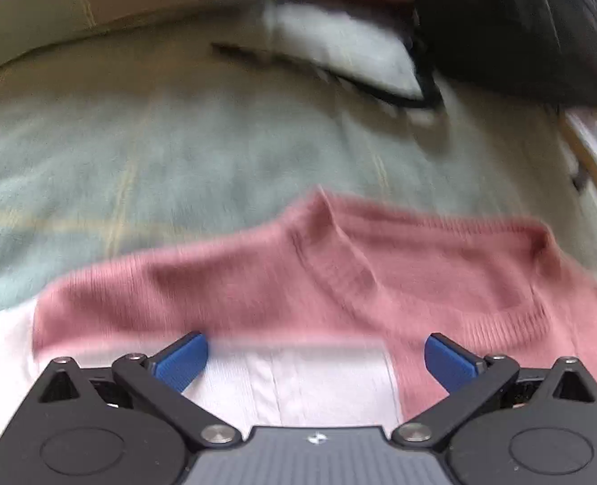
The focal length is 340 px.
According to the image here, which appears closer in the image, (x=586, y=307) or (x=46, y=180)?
(x=46, y=180)

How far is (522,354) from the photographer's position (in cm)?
16.4

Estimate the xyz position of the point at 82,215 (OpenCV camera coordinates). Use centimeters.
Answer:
(-10.9, -1.5, 14.3)

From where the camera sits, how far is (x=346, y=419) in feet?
0.409

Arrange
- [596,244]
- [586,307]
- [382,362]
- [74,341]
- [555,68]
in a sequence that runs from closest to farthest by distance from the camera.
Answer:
[74,341] → [382,362] → [586,307] → [555,68] → [596,244]

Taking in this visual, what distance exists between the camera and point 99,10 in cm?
19.1

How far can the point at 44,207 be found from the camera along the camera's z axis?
0.138 meters

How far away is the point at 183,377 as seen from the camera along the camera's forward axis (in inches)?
4.27

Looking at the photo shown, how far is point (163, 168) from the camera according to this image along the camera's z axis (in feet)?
0.552

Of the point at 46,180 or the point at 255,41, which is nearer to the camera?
the point at 46,180

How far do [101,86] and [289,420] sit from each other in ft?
0.755

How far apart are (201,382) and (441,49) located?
36.8 cm

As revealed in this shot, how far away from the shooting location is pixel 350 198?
18.4 centimetres

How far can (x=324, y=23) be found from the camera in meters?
0.280

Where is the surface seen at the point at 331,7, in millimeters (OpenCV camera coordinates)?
(32, -263, 305)

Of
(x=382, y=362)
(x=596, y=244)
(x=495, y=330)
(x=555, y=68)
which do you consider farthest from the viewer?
(x=596, y=244)

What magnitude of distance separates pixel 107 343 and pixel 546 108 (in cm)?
60.7

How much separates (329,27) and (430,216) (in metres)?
0.217

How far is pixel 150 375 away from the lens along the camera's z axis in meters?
0.082

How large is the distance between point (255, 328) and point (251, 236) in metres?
0.043

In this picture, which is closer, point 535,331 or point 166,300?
point 166,300

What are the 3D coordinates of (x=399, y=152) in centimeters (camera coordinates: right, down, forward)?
(7.0, -6.4, 22.2)

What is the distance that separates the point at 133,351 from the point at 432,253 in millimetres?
164
